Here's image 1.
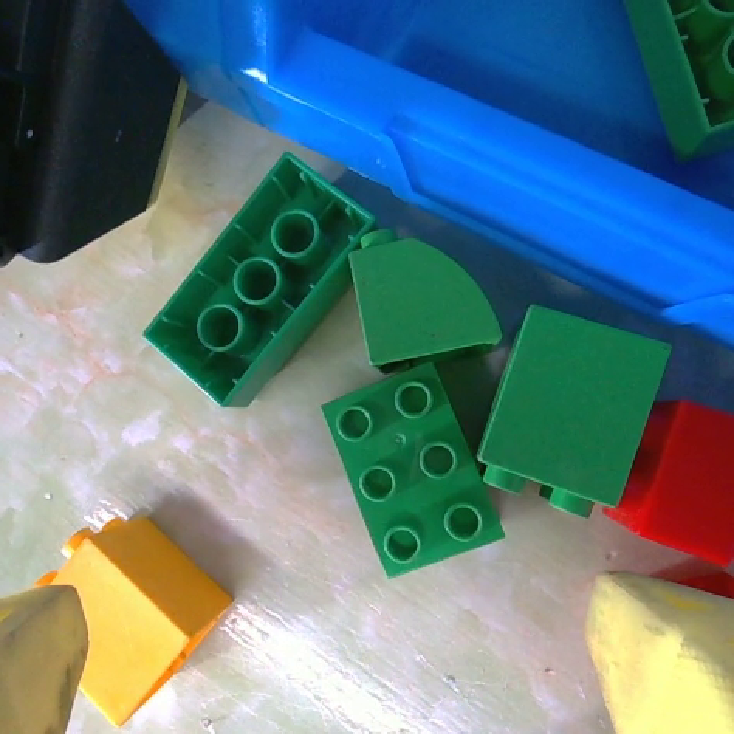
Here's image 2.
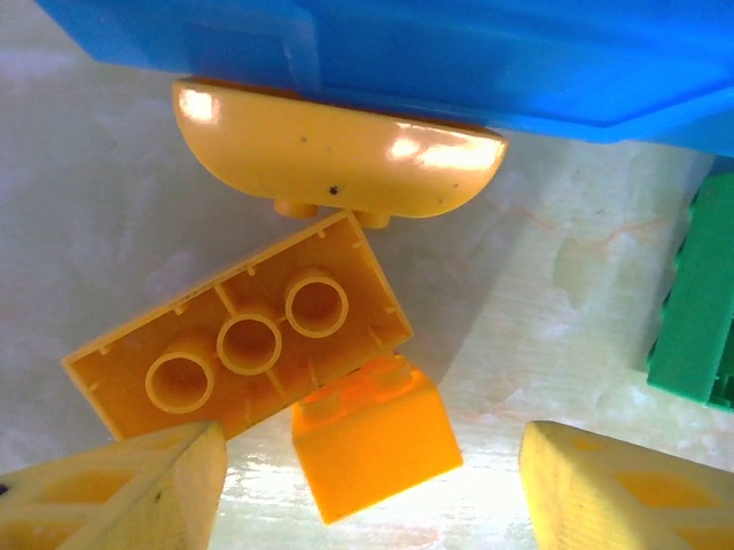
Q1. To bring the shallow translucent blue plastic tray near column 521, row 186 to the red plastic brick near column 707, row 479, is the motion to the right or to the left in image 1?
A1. right

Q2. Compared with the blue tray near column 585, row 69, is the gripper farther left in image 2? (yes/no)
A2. yes

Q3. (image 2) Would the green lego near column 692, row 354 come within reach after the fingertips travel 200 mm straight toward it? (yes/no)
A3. yes

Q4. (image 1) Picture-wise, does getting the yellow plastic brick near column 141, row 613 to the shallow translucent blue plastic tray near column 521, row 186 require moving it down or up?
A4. up

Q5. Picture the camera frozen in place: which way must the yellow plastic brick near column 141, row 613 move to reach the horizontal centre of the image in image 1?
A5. right

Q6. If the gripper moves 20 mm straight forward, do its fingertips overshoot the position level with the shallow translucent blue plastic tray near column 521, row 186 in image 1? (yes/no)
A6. no

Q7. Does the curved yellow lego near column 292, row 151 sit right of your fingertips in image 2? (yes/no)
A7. no

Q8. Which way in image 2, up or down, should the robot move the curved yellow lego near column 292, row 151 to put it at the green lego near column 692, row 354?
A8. down

